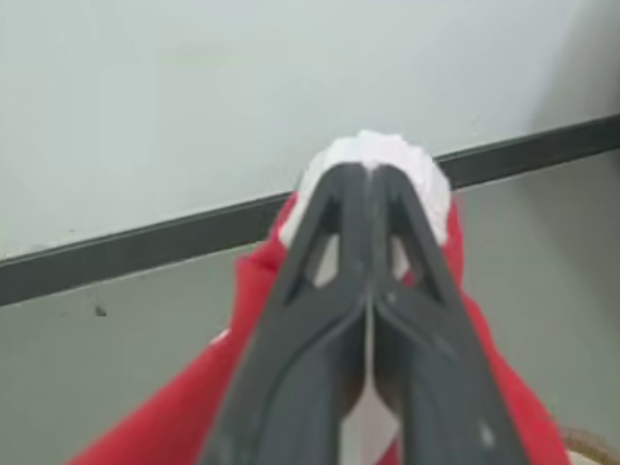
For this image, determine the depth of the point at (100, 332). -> Roughly 63.9 centimeters.
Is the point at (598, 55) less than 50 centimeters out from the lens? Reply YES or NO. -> NO.
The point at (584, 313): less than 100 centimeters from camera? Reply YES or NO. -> YES.
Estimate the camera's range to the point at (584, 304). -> Roughly 64.5 centimeters.
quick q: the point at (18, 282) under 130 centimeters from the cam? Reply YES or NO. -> YES.
